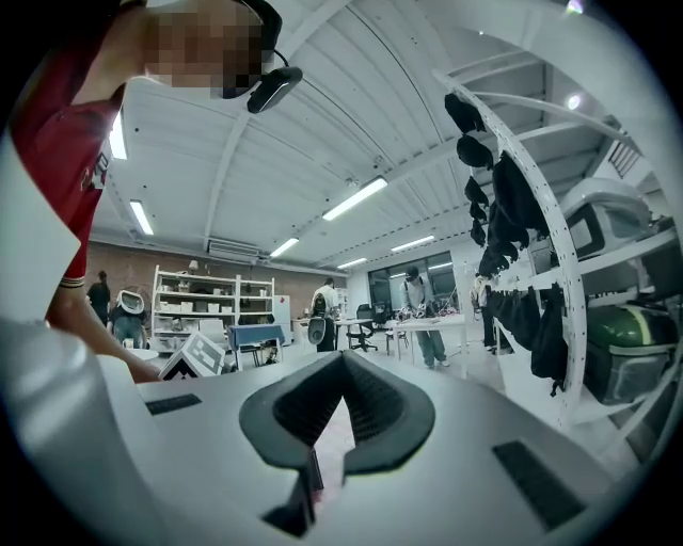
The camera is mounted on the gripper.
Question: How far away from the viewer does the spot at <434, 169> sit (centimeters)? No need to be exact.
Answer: About 206 centimeters from the camera.

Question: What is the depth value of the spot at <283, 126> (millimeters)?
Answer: The spot at <283, 126> sits about 1368 millimeters away.

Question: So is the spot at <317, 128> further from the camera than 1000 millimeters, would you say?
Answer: Yes.

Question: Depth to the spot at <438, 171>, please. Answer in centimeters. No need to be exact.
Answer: It's about 210 centimeters away.

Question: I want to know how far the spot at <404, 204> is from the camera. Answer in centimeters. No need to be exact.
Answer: It's 297 centimeters away.

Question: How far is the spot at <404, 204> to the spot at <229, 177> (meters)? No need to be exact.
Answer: approx 3.09 meters

